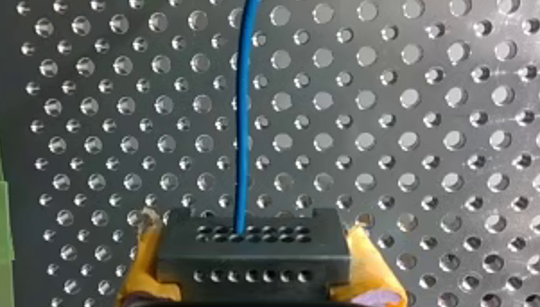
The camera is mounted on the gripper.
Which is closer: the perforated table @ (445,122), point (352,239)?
Point (352,239)
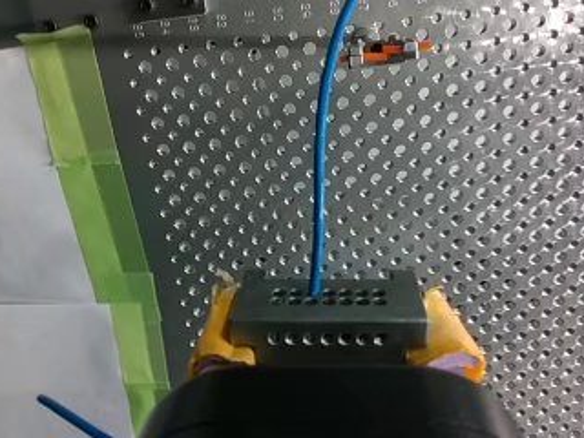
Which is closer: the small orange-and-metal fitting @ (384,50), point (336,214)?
The small orange-and-metal fitting @ (384,50)
